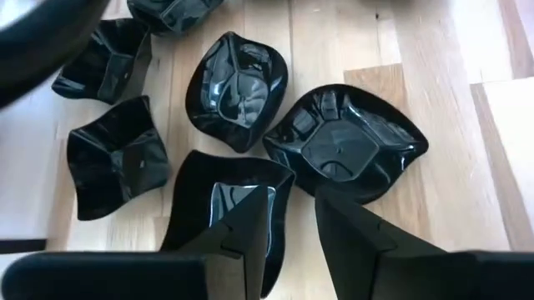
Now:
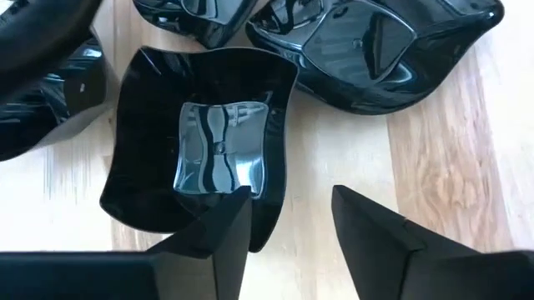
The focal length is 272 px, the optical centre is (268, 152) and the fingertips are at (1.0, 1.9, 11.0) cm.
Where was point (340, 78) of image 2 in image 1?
[327, 174]
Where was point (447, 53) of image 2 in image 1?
[397, 165]
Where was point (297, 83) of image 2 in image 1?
[296, 181]
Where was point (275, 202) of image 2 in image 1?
[276, 262]
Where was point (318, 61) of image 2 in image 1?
[312, 160]
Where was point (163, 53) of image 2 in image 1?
[207, 158]
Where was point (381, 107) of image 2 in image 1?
[356, 199]
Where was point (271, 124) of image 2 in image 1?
[276, 208]
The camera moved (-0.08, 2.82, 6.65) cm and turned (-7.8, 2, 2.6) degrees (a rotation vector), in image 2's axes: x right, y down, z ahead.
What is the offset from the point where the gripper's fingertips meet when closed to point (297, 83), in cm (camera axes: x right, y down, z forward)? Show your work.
Match in image 1: (296, 181)
Lens distortion: small
With the camera's turn undone = (296, 181) rotated by (7.8, -2, -2.6) degrees = (287, 143)
Parallax in y = 143 - 83 = 60 px
Pixels from centre = 143 - 152 = -9 px
Depth = (focal length * move down - pixels from centre * move ahead) / parallax = (272 * 2.82 - (-9) * 6.65) / 60 = (767.04 - (-59.85)) / 60 = 826.89 / 60 = 13.8 cm
Right of the camera = (x - centre x) * depth / focal length = (297 - 268) * 13.8 / 272 = 1.5 cm
Down from the camera = (y - centre y) * depth / focal length = (83 - 152) * 13.8 / 272 = -3.5 cm
Offset = (right, down, depth) - fingertips = (1.5, -3.5, 13.8) - (1.0, 1.9, 11.0) = (0.5, -5.4, 2.8) cm
Between the fingers? no
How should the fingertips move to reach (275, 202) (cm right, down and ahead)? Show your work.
Match in image 1: (276, 262)
Lens distortion: small, but the parallax is too slight for a reliable depth
Estimated depth: about 13.2 cm
Right of the camera = (x - centre x) * depth / focal length = (275 - 268) * 13.2 / 272 = 0.3 cm
Down from the camera = (y - centre y) * depth / focal length = (202 - 152) * 13.2 / 272 = 2.4 cm
Offset = (right, down, depth) - fingertips = (0.3, 2.4, 13.2) - (1.0, 1.9, 11.0) = (-0.7, 0.5, 2.2) cm
Between the fingers? no
